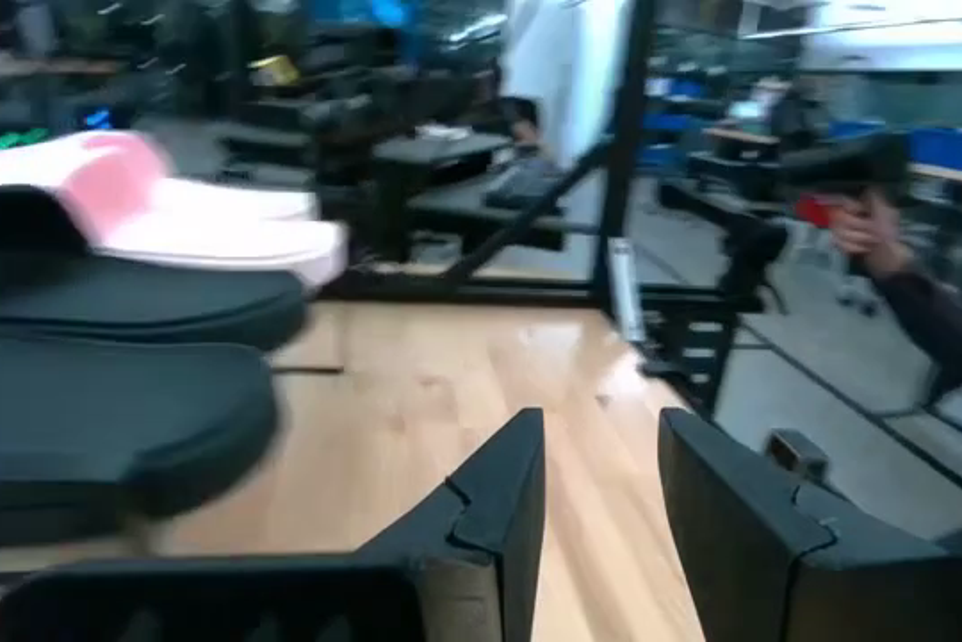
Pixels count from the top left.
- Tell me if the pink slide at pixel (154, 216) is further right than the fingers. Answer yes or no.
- No
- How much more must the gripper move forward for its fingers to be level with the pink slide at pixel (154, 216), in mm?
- 274 mm
